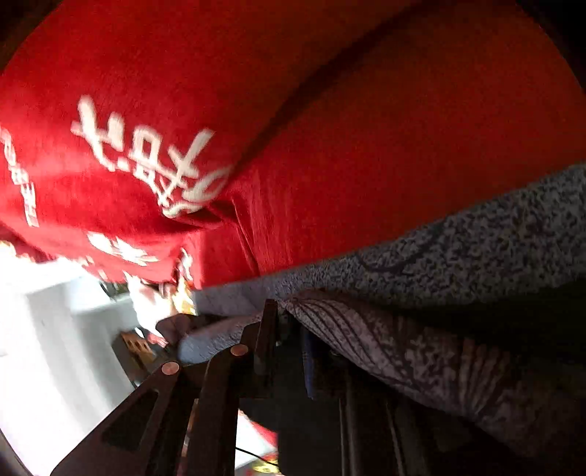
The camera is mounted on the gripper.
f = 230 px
### How do the point at (145, 244) and the point at (140, 313) compare, which is closer to the camera?
The point at (145, 244).

### How do the point at (153, 281) and the point at (383, 349) compare, which is closer to the camera?
The point at (383, 349).

### How do the point at (114, 238) and the point at (363, 430) compare, which is closer to the camera?
The point at (363, 430).

### depth of the point at (373, 364)
0.066 m.

